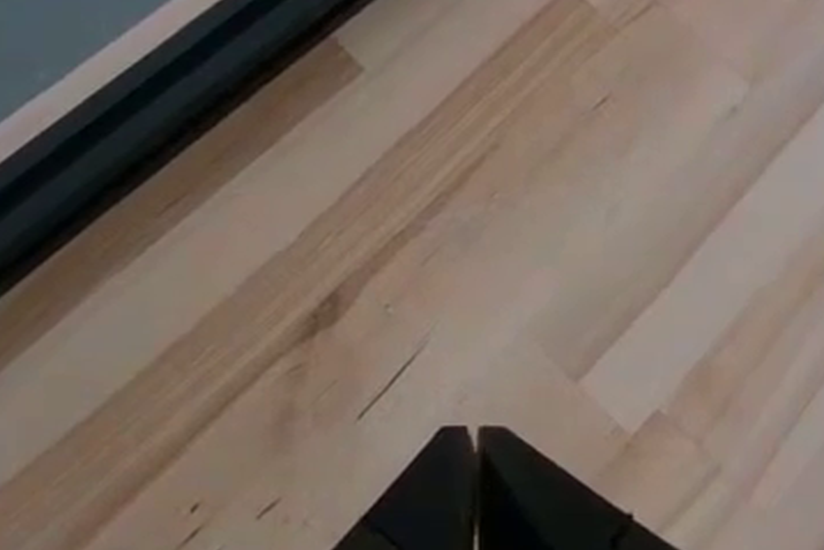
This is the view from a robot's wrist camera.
Is the dark frame rail further left than the gripper is? Answer yes or no.
yes
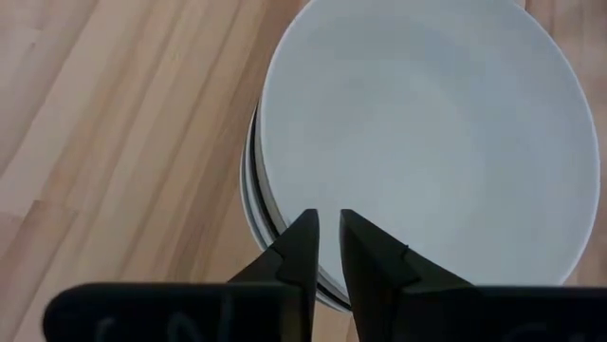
Is the top white bowl at pixel 428,142 further left than the gripper is? Answer yes or no.
no
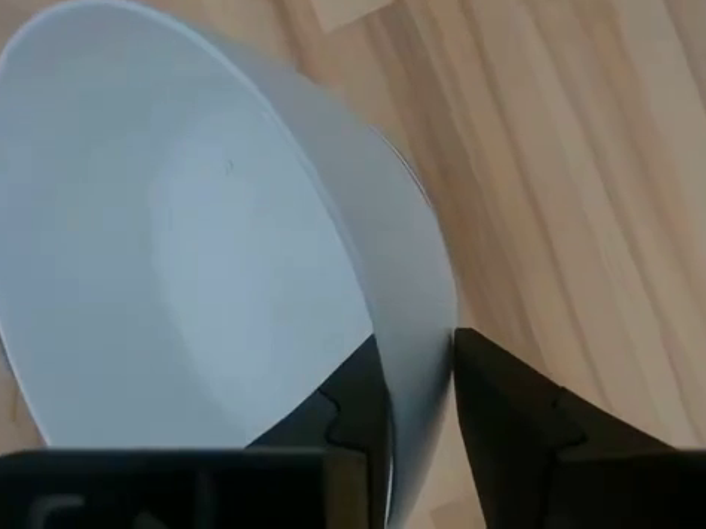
Is the top white bowl at pixel 180,248 further left than the gripper is? Answer yes or no.
yes
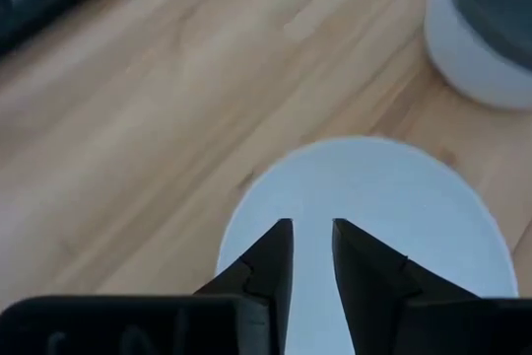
Is the white bowl at pixel 481,68 further left than the gripper is? Answer yes or no.
no
